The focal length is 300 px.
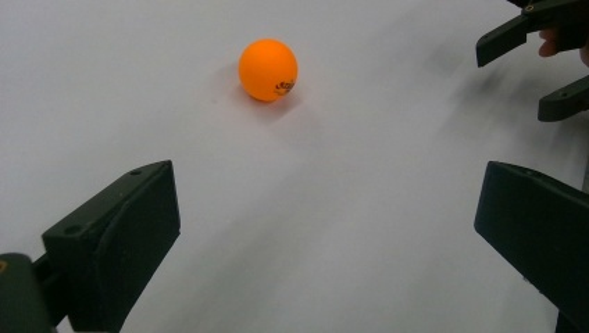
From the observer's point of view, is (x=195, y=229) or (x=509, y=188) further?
(x=195, y=229)

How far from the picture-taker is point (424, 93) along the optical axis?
0.259 meters

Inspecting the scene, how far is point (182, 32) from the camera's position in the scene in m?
0.238

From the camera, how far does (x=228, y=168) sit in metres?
0.184

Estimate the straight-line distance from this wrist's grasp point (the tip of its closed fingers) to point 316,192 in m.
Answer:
0.078

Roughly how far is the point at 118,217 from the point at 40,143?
0.150 m

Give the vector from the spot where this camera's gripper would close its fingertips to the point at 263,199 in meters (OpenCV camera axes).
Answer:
(-0.028, 0.017, 0.067)

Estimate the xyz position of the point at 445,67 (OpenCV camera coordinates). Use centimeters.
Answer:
(14.3, -9.5, 28.5)

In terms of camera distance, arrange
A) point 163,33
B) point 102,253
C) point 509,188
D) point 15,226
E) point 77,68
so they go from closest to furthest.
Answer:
point 102,253, point 509,188, point 15,226, point 77,68, point 163,33

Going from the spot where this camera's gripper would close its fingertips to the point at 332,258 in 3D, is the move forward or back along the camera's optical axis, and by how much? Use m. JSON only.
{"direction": "forward", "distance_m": 0.057}

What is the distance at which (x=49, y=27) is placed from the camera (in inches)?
8.42

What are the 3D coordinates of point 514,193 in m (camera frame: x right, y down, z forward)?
(0.061, 0.007, 0.083)

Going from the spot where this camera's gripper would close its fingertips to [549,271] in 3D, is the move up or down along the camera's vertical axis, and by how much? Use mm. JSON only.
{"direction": "down", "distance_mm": 24}

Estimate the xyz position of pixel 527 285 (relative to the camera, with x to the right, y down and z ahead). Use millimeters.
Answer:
(143, 73, 184)

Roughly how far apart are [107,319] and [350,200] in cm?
14.9

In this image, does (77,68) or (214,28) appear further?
(214,28)

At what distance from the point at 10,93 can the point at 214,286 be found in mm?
171

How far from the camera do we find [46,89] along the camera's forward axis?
0.615ft

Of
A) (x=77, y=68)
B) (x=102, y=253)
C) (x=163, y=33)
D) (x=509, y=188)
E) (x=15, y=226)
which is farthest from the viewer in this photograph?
(x=163, y=33)

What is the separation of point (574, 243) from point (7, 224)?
218 mm

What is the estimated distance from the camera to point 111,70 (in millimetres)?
205

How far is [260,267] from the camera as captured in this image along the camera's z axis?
158mm

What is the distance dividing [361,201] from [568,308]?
0.122 m

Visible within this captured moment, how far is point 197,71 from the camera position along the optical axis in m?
0.220

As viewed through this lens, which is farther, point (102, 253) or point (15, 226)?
point (15, 226)

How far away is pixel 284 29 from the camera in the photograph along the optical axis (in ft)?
0.870

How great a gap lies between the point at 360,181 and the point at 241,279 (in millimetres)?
97
